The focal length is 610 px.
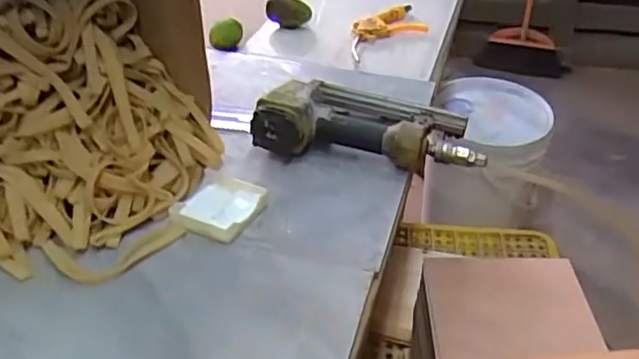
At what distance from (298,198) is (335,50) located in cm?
38.1

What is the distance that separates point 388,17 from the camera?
3.339 ft

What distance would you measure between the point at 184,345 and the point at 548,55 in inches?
83.69

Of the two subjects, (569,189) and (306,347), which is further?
(569,189)

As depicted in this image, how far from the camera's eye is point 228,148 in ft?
2.442

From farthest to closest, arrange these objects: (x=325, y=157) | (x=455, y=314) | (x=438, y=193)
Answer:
(x=438, y=193) > (x=325, y=157) > (x=455, y=314)

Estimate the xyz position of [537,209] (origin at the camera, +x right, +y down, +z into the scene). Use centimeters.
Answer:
(56.0, 7.7, 150.7)

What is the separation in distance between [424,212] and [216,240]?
2.950 ft

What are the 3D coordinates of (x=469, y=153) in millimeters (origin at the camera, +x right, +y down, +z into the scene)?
(169, -29, 671)

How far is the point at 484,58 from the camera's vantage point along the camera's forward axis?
2.422 m

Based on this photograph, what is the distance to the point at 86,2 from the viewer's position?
65.7 centimetres

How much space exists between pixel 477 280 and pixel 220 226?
0.922 ft

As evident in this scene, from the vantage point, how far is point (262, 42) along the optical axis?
1036mm

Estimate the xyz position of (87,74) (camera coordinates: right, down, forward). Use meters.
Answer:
(-0.222, -0.101, 0.640)

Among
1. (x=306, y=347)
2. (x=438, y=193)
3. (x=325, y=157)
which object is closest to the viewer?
(x=306, y=347)

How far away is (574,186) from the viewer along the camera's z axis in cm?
171.2

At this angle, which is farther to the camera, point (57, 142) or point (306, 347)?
point (57, 142)

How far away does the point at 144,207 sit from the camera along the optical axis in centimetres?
63.5

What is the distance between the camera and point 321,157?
0.715 metres

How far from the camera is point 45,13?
2.096 ft

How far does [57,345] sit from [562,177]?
5.036 feet

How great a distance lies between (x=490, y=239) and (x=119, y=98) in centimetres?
76.5

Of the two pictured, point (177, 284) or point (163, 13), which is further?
point (163, 13)
